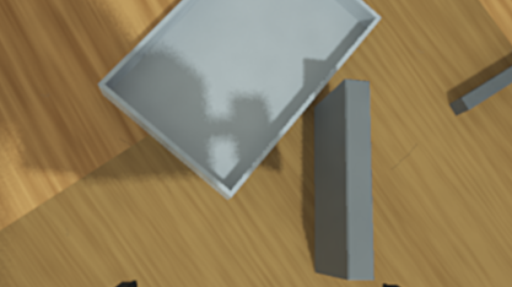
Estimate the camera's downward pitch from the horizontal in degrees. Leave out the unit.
72
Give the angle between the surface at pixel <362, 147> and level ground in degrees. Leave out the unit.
0
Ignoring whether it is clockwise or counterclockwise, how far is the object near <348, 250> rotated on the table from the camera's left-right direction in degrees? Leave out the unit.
89
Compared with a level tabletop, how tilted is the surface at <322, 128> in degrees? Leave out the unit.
90
